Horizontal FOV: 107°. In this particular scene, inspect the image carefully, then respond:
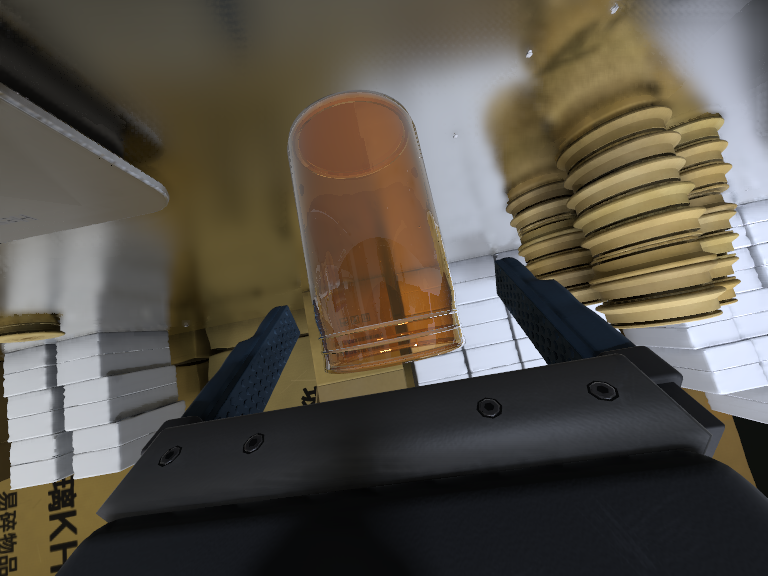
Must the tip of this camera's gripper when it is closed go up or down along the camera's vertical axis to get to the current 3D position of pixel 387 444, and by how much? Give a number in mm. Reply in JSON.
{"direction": "down", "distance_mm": 24}

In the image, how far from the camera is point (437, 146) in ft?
0.590

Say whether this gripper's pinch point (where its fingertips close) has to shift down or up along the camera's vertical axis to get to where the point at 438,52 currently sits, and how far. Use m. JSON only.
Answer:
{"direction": "up", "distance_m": 0.103}

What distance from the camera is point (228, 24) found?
92mm

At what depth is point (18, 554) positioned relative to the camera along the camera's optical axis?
74.4 centimetres

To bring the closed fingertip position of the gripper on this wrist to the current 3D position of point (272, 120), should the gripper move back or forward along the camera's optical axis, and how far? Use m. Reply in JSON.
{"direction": "back", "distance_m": 0.019}

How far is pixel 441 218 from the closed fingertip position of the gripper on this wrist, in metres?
0.188

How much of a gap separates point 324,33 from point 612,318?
0.247m

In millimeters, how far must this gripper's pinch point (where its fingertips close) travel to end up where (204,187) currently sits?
134

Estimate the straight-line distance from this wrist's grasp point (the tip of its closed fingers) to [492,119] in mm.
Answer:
121

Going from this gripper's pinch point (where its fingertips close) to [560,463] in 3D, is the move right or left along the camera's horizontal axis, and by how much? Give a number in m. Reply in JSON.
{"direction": "right", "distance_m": 0.025}

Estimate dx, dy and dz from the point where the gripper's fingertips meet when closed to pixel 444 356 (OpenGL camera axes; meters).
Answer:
(0.114, -0.127, -0.394)

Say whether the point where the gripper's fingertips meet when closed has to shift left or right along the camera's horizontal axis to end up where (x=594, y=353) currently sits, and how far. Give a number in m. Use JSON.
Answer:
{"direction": "right", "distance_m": 0.054}

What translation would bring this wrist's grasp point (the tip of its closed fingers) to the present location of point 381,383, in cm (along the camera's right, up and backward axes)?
(-0.8, -17.4, -37.9)

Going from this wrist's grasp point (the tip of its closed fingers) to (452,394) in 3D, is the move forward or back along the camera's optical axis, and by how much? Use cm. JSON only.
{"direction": "back", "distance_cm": 9.3}

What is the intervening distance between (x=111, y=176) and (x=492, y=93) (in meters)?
0.184

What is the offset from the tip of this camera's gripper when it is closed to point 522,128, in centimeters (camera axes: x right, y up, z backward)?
(8.5, 10.7, -2.7)

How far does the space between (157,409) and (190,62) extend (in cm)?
74.5

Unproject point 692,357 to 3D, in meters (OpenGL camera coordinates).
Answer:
(0.620, -0.140, -0.567)

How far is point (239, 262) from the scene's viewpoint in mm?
320
